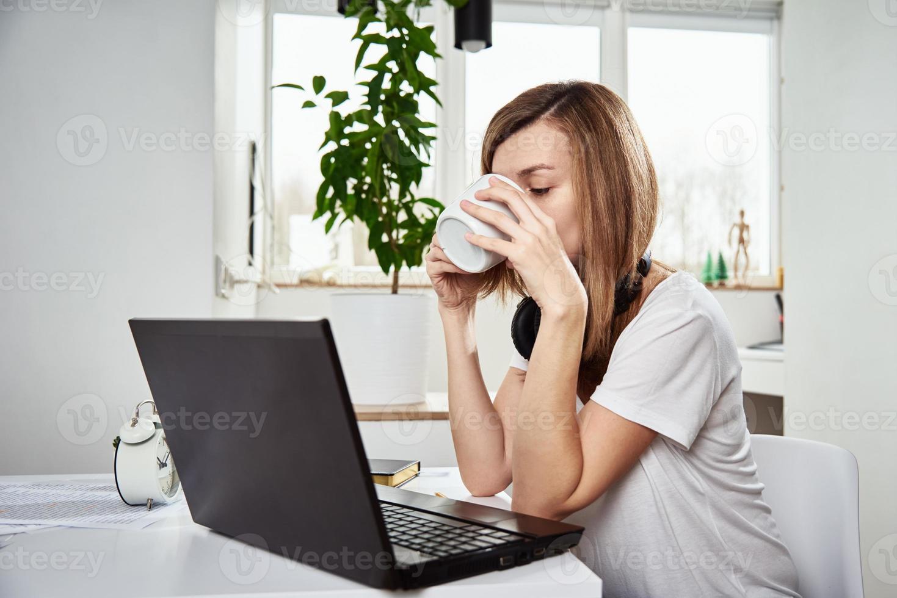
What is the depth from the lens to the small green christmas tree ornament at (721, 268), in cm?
317.6
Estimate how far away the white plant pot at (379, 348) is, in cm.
192.5
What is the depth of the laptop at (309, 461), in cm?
60.8
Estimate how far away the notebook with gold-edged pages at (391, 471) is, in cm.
102.7
